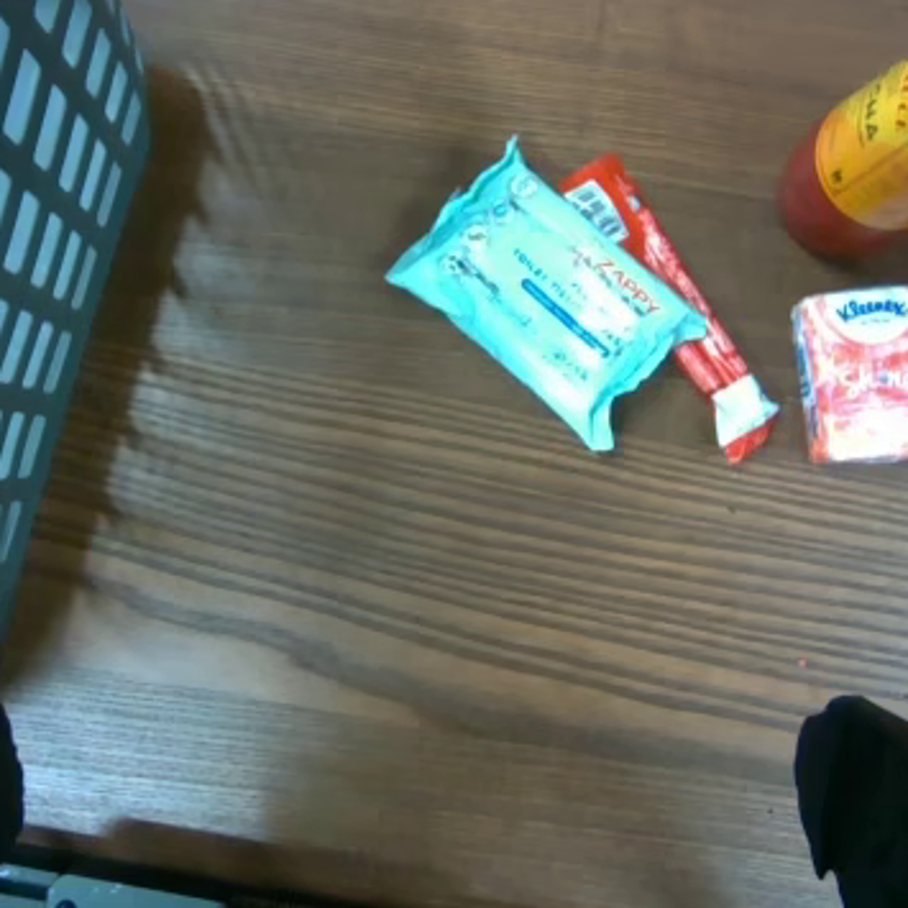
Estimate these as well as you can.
Hey, the gripper's getting a bit close to the wipes pack — which way should it scoot sideways to back off? Format: JSON
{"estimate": "left"}
Does moving the gripper forward 400 mm result in the fingertips passing the wipes pack? Format: JSON
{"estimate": true}
